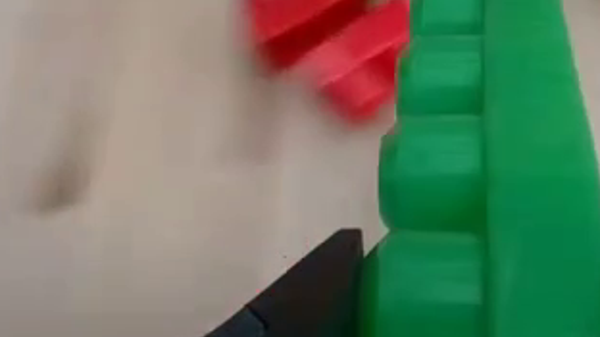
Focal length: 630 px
Which one is less deep in the scene, the surface at (200, 176) or the surface at (545, 285)? Use a full sentence. -> Of the surface at (200, 176) and the surface at (545, 285), the one in front from the camera's view is the surface at (545, 285).
whats closer to the camera the surface at (454, 45) or the long green block @ (491, 164)
Use a full sentence. -> In this photo, of the surface at (454, 45) and the long green block @ (491, 164), the one closer to the camera is the long green block @ (491, 164).
So how far is the long green block @ (491, 164) from the surface at (181, 274)? Use a full sentence. -> Between the long green block @ (491, 164) and the surface at (181, 274), the distance is 0.232 metres.
What is the true 3D distance from the surface at (454, 45) to the surface at (525, 160)? Use a full sentence. -> The 3D distance between the surface at (454, 45) and the surface at (525, 160) comes to 0.039 metres.
The surface at (200, 176) is how far from the surface at (466, 189)? Use a full sentence. -> A straight line from the surface at (466, 189) to the surface at (200, 176) would be 0.232 metres long.
Distance of the surface at (547, 164) from camera < 0.051 metres? Return a boolean. -> False
